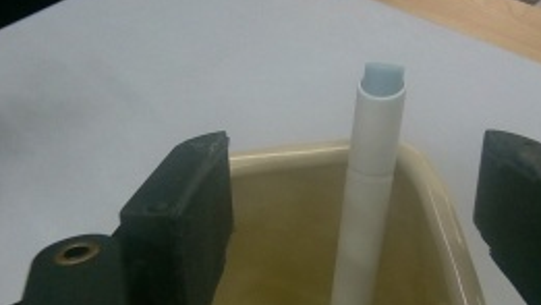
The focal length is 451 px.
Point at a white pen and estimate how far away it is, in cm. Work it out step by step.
Position in the image: (361, 231)
Endpoints: (341, 238), (380, 244)
Apparent size = √((380 - 341)² + (244 - 238)²) = 39 px
True size ≈ 1.1 cm
Distance from the camera = focal length × true size / apparent size = 451 × 1.1 / 39 = 12.7 cm
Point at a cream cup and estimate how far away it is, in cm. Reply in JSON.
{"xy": [448, 262], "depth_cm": 10.4}
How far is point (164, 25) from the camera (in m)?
0.387
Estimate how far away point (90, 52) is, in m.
0.370
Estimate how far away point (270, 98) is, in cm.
31.2
